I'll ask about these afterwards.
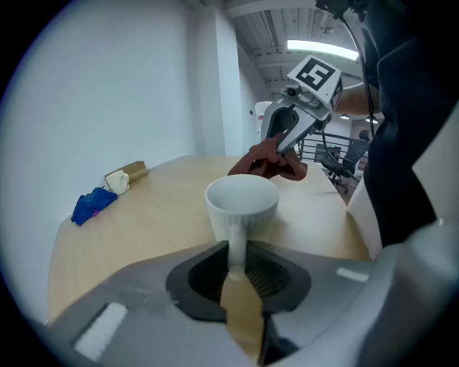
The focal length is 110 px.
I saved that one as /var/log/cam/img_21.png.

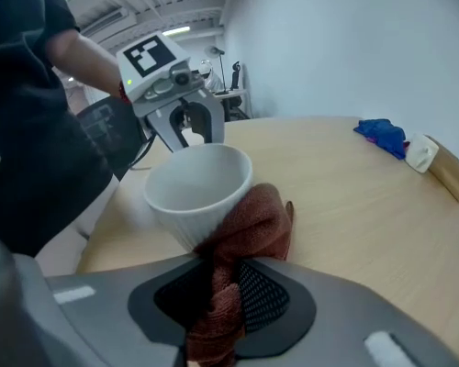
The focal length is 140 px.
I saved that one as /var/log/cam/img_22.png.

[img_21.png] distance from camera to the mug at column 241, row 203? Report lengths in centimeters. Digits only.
14.9
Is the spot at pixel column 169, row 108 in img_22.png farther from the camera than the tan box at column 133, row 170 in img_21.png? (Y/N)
N.
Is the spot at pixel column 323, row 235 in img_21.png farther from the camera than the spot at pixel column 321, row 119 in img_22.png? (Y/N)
N.
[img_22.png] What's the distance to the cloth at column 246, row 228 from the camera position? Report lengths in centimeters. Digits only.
10.3
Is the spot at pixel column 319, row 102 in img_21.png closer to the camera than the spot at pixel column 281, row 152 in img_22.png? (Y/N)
Y.
